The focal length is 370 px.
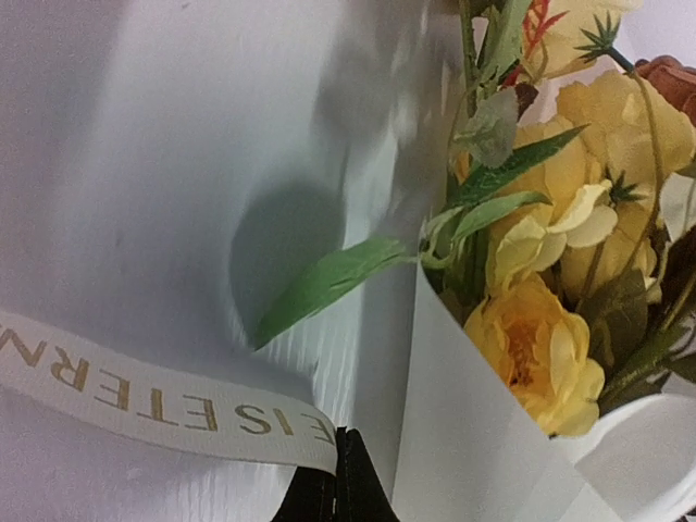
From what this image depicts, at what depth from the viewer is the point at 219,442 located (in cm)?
7.1

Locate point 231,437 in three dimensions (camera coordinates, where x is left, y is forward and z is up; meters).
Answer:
(0.024, 0.073, -0.041)

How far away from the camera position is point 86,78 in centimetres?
6.0

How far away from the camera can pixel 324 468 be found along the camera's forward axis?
7.1 cm

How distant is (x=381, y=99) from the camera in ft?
0.34

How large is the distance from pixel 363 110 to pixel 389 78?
0.02m

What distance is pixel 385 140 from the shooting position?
10.8 centimetres

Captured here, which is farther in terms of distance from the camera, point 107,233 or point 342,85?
point 342,85

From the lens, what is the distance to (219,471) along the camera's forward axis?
8.7cm

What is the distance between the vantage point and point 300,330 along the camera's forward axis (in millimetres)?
100

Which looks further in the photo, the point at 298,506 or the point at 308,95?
the point at 308,95

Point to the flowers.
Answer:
(544, 348)

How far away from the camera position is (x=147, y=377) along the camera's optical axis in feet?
0.24

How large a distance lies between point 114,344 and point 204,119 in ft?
0.18

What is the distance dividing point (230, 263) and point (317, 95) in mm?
49

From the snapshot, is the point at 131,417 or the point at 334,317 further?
the point at 334,317

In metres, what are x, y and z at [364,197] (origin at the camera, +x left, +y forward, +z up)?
(-0.008, 0.106, 0.016)

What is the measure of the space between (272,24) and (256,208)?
0.05m
